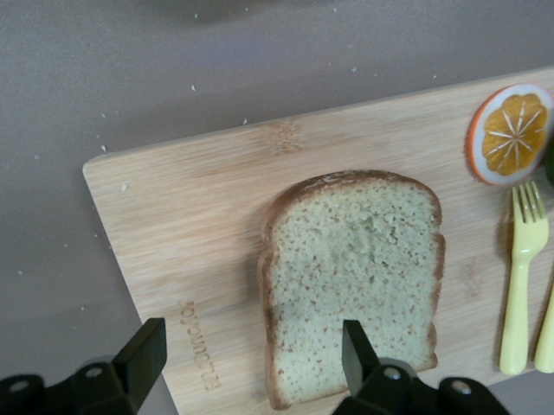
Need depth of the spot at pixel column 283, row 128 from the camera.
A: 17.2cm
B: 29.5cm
A
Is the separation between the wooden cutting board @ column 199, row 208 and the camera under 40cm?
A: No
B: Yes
B
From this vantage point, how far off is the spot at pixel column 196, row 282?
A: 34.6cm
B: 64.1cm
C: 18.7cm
C
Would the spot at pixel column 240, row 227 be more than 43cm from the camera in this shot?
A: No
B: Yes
A
